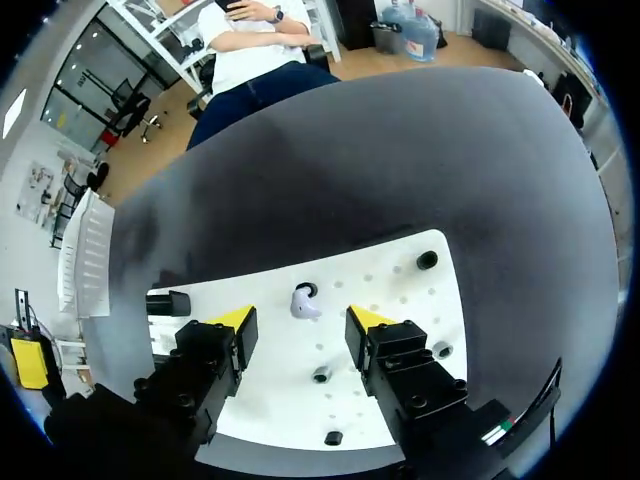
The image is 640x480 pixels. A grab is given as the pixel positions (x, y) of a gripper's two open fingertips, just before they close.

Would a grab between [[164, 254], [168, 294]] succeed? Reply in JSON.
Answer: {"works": false, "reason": "finger_hits_object"}

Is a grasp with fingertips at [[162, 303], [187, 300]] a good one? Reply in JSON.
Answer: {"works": false, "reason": "too_narrow"}

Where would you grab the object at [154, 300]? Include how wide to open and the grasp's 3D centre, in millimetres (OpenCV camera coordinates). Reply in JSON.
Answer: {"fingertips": [[172, 284], [176, 328]], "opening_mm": 44, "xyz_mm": [-130, 71, 167]}

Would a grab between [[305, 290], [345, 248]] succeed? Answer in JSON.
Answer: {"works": false, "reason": "finger_hits_object"}

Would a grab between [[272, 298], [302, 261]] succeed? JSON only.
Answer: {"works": false, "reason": "misses"}

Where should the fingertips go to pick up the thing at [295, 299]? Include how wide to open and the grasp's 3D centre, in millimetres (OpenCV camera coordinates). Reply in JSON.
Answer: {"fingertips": [[292, 319], [332, 288]], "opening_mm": 34, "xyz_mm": [2, 46, 131]}

